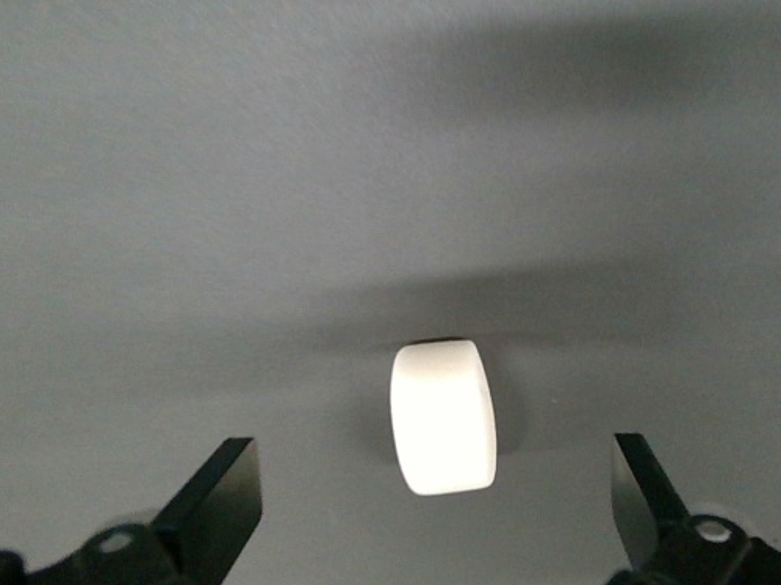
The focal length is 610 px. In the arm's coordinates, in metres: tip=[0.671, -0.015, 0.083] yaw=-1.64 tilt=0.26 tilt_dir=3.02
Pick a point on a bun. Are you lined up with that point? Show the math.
Bun: pixel (443, 416)
Spot straight below the gripper: (453, 322)
Offset right in the picture ≈ -0.003 m
Offset up in the picture ≈ -0.019 m
Picture right, in the arm's axes = (cos(yaw), sin(yaw)) = (cos(-1.64), sin(-1.64)) = (-0.069, -0.998)
Picture up, in the arm's axes = (-sin(yaw), cos(yaw)) = (0.998, -0.069)
Move = offset right × picture right + offset up × picture up = -0.003 × (-0.069, -0.998) + (-0.019) × (0.998, -0.069) = (-0.019, 0.004) m
Target = tip + move = (0.671, -0.015) + (-0.019, 0.004) = (0.652, -0.011) m
Length of the move = √((-0.019)² + 0.004²) = 0.019 m
Lined up (within 0.02 m)? 0.019 < 0.02, so yes
